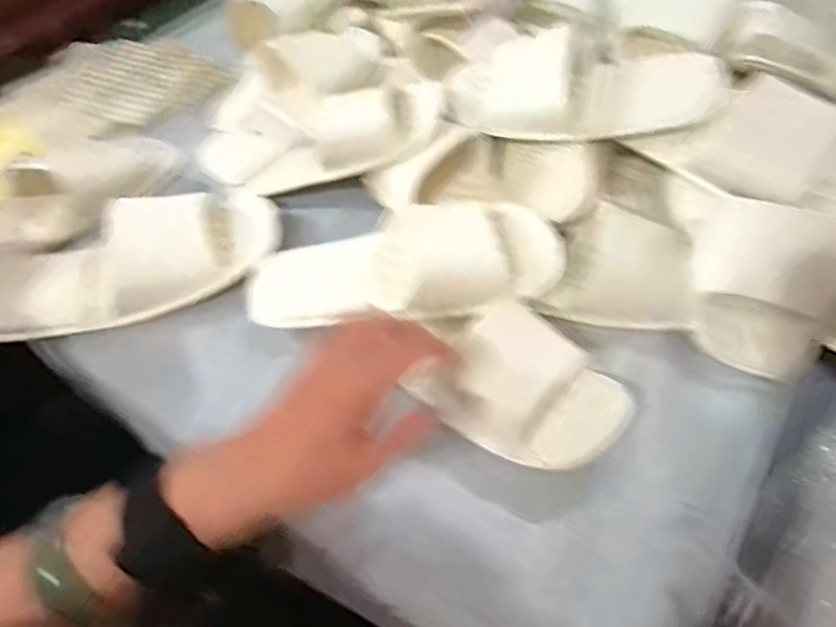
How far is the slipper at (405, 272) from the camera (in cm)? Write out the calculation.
Edge pixels: (252, 276), (565, 253)
Physical size parallel to the image plane ≈ 26.1 cm
Size in the image = sqrt((565 - 252)^2 + (276 - 253)^2) = 314 px
Focal length ≈ 560 px
Distance = focal length * physical size / size in the image = 560 * 26.1 / 314 = 46.5 cm
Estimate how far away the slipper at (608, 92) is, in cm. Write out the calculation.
Edge pixels: (446, 85), (729, 85)
Physical size parallel to the image plane ≈ 24.9 cm
Size in the image = 729 - 446 = 283 px
Distance = focal length * physical size / size in the image = 560 * 24.9 / 283 = 49.3 cm
